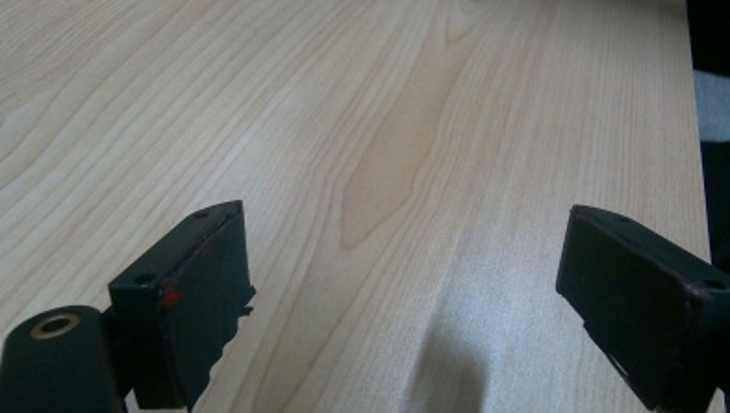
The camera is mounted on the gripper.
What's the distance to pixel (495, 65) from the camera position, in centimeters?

approx. 19.9 centimeters

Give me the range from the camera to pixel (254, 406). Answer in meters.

approx. 0.104 meters

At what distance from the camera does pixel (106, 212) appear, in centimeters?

approx. 12.9 centimeters

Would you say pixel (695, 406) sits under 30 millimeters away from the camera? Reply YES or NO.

NO

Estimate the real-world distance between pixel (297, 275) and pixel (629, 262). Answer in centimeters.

approx. 8.8 centimeters

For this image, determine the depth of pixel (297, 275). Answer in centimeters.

approx. 12.6 centimeters

